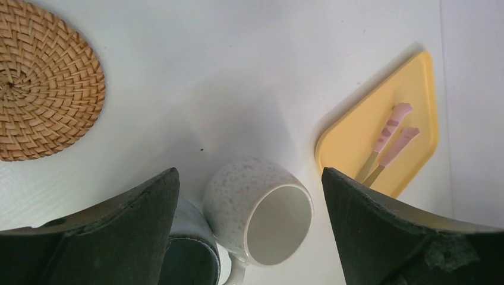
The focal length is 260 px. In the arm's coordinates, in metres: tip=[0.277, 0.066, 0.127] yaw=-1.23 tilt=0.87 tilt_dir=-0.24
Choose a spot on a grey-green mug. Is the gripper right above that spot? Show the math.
Grey-green mug: pixel (185, 256)
Spot straight below the gripper: (184, 143)
Gap right in the image: about -0.030 m
Gap up in the image: about -0.065 m
Image right, in the arm's axes = (cos(yaw), sin(yaw)) = (cos(-1.23), sin(-1.23)) = (0.334, -0.942)
Image up, in the arm's axes = (-sin(yaw), cos(yaw)) = (0.942, 0.334)
Move = gap right * image right + gap up * image up = -0.030 * (0.334, -0.942) + (-0.065) * (0.942, 0.334) = (-0.071, 0.007) m
Goal = tip + move = (0.277, 0.066) + (-0.071, 0.007) = (0.206, 0.073) m
Length of the move = sqrt((-0.071)^2 + 0.007^2) = 0.071 m
Lined up (within 0.02 m)? 0.071 >= 0.02, so no
